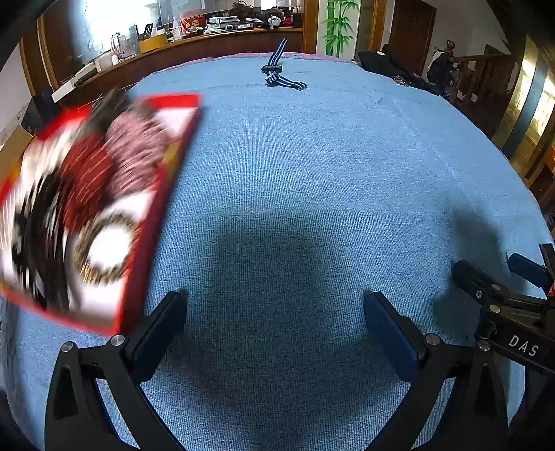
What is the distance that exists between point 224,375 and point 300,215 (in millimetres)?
111

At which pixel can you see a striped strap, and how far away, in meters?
(278, 75), 0.280 meters

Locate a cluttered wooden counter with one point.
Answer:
(208, 42)

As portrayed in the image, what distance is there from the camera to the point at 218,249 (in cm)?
13.0

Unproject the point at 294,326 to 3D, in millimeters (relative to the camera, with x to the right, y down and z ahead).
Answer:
(10, 50, 106)

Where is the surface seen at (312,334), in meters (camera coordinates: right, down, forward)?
(0.020, 0.054, 0.103)

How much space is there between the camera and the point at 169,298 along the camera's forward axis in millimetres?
96

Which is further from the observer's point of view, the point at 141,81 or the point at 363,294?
the point at 141,81

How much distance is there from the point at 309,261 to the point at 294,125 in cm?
15.8

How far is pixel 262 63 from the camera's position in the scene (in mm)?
388

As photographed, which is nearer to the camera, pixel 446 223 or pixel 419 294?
pixel 419 294

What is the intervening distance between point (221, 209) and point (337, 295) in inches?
3.79

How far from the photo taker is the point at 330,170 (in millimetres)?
170

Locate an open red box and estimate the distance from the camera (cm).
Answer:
(153, 243), 12.9 cm

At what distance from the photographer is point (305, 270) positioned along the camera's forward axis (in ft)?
0.41

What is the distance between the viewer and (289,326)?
106mm

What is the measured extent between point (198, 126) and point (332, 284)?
8.57 inches

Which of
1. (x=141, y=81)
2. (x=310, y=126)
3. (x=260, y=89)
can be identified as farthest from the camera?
(x=141, y=81)

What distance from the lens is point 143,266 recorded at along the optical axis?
0.374 ft

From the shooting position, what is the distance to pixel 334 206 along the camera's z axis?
149mm
